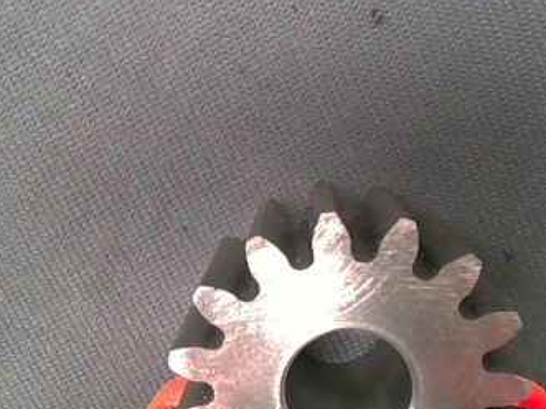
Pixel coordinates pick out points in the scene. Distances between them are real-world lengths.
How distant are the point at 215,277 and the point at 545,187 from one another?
1.96 inches

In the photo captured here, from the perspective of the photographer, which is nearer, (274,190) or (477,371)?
(477,371)

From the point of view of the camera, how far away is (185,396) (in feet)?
0.25

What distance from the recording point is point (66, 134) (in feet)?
0.30

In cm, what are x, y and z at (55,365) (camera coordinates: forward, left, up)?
(9.9, 3.4, -2.5)

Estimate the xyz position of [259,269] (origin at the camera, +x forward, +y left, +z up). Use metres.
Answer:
(0.070, 0.001, -0.007)

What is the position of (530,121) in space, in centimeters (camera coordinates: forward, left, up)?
(9.0, -3.6, 1.2)

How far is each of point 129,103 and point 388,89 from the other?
3.7cm

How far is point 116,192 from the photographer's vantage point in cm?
9.4

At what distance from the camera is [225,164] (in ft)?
0.30

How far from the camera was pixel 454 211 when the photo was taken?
0.09 metres

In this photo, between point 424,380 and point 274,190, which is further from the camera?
point 274,190

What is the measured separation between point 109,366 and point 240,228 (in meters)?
0.03

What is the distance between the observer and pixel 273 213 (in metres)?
0.08

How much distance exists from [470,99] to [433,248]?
25 millimetres

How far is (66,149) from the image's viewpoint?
9.3 centimetres

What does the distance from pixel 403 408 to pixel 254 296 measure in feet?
0.07

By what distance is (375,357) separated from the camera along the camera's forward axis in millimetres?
87

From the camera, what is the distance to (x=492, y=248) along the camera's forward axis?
0.09m
